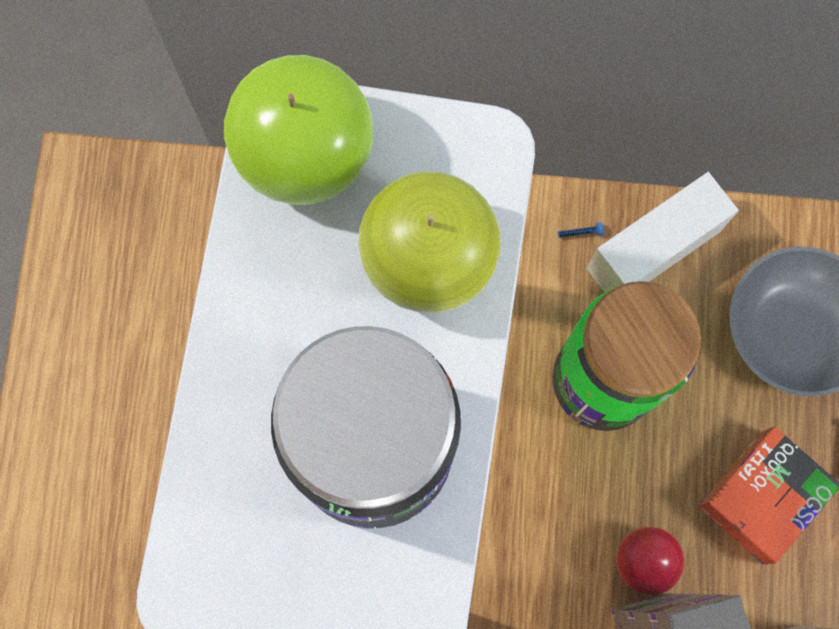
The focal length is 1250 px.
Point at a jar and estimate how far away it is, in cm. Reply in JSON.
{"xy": [626, 355], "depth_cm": 69.7}
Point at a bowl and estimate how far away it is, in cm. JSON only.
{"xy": [790, 320], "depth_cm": 85.3}
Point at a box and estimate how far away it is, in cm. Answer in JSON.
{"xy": [769, 495], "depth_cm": 80.0}
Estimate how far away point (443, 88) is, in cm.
131.6
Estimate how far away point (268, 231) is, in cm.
58.8
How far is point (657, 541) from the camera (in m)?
0.785
